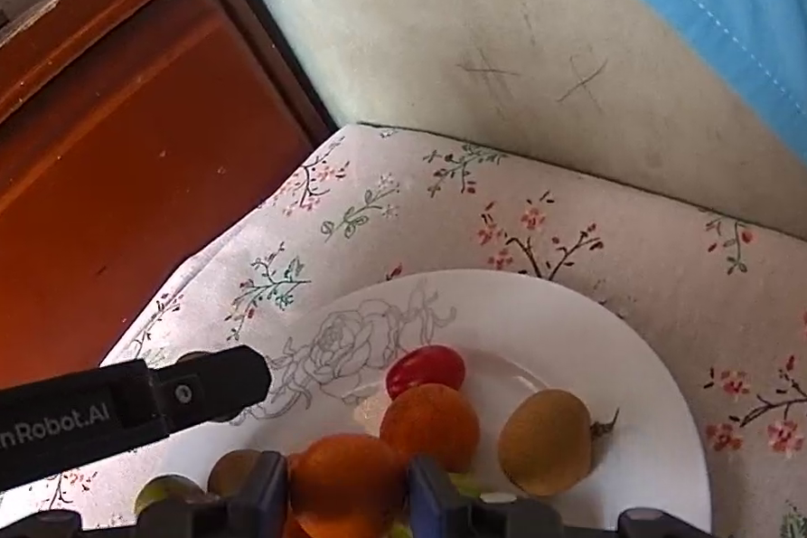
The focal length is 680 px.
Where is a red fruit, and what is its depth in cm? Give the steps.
Position in the image: (424, 367)
Endpoints: (385, 376), (464, 363)
Size in pixels = √((464 - 385)² + (376 - 363)²) = 80 px
Actual size ≈ 2.6 cm
Depth = focal length · actual size / size in pixels = 680 · 2.6 / 80 = 22.1 cm
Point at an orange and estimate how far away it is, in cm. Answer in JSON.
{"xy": [345, 485], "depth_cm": 12.8}
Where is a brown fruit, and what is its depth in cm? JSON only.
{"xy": [548, 440], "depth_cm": 17.1}
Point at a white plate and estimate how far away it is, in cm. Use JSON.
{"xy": [577, 325], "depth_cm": 20.4}
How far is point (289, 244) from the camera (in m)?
0.33
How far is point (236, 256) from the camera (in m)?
0.35
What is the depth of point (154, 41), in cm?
31.8
